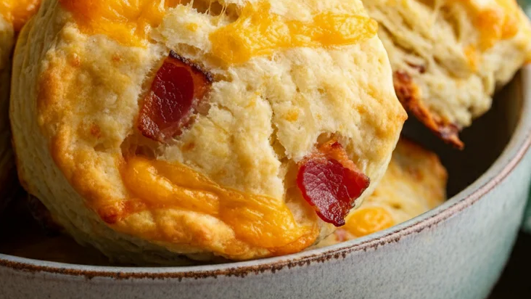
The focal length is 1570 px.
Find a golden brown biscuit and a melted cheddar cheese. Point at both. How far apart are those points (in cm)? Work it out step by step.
Golden brown biscuit: at (200, 95), depth ≈ 27.9 cm
Melted cheddar cheese: at (216, 203), depth ≈ 27.3 cm
Offset in the image plane ≈ 1.9 cm
Depth offset = 27.9 - 27.3 = 0.6 cm
Straight-line distance = √(offset in the image plane² + depth offset²) = √(1.9² + 0.6²) = 2.0 cm
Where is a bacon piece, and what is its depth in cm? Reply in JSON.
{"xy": [172, 98], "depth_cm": 28.0}
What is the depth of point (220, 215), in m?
0.27
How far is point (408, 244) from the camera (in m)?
0.28
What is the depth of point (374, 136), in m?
0.28
